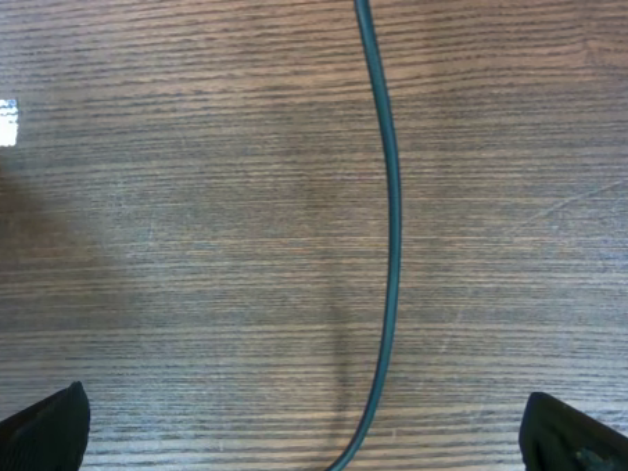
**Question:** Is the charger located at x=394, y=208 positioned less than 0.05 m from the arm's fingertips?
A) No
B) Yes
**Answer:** A)

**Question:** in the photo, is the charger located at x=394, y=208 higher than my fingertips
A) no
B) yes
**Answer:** B)

